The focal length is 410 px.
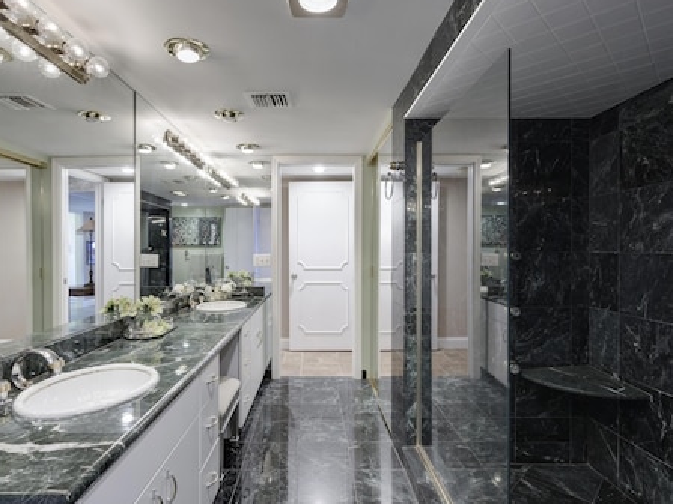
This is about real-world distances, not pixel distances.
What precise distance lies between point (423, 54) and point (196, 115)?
1.55m

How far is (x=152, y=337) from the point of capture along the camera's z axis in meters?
2.16

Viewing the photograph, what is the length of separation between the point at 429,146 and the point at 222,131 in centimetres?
162

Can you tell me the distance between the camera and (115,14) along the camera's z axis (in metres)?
1.66

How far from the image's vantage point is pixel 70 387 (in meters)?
1.41

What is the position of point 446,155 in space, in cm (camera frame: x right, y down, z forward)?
(58, -51, 232)

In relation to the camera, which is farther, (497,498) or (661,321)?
(661,321)

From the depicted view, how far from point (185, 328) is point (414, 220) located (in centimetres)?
158

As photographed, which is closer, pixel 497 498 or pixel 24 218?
pixel 24 218

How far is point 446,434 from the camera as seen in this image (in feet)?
7.70

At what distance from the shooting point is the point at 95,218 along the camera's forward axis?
2.06m

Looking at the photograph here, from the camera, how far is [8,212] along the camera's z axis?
134cm

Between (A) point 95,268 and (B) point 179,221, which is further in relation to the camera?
(B) point 179,221

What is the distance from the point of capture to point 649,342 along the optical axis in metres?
2.29

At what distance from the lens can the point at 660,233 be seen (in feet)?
7.44

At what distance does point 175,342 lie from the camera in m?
2.08

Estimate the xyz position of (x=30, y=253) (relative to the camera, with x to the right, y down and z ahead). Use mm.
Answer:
(-1159, 7, 1463)

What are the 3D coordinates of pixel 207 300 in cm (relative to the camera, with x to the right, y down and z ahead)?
(-124, 46, 378)

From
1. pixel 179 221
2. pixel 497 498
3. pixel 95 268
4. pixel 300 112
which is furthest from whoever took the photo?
pixel 179 221

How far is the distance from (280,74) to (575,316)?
231cm

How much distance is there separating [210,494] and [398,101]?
246cm

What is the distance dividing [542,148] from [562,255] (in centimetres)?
69

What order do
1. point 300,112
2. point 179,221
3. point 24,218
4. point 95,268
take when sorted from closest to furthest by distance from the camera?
point 24,218
point 95,268
point 300,112
point 179,221
